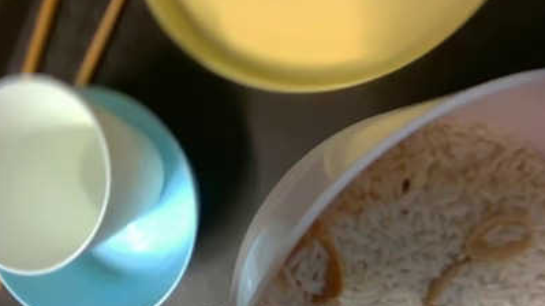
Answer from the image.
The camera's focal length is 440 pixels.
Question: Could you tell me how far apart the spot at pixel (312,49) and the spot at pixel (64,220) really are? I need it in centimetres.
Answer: I'd say 14.9 centimetres.

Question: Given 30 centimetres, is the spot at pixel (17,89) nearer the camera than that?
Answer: yes

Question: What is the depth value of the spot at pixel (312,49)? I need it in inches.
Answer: 9.3 inches from the camera.

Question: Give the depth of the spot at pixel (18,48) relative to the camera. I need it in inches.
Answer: The depth is 10.2 inches.

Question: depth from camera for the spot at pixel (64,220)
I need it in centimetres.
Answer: About 19.6 centimetres.

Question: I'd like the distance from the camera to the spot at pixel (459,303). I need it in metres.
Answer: Around 0.123 metres.

